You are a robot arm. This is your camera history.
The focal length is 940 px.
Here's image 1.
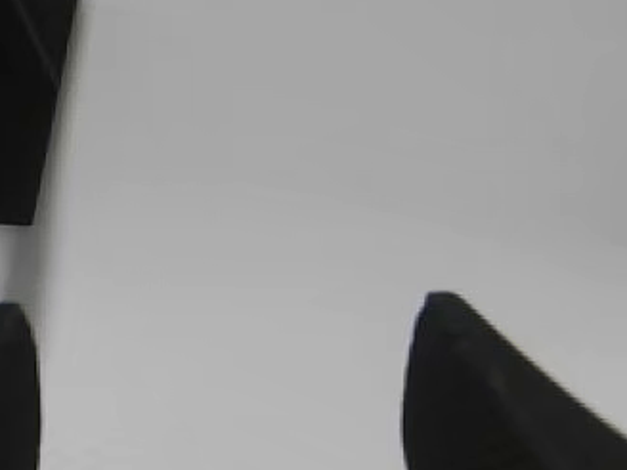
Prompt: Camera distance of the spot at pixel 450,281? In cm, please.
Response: Approx. 41.9 cm.

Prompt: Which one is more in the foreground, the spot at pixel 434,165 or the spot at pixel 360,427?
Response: The spot at pixel 360,427.

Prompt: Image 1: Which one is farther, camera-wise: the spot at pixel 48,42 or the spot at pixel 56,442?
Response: The spot at pixel 48,42.

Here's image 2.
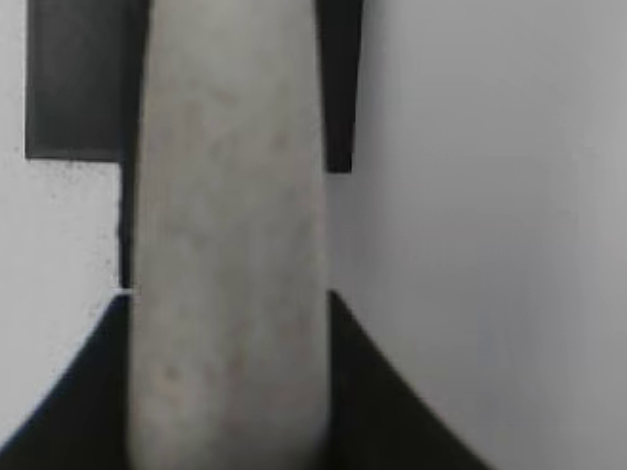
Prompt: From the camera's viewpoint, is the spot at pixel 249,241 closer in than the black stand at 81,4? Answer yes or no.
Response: Yes.

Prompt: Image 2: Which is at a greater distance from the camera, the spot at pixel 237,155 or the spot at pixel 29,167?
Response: The spot at pixel 29,167.

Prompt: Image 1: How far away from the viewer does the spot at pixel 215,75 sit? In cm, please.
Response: Approx. 46.6 cm.

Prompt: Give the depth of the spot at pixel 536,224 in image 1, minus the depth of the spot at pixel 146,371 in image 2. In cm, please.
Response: 36.4 cm.

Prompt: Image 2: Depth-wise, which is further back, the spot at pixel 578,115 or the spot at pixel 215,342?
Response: The spot at pixel 578,115.

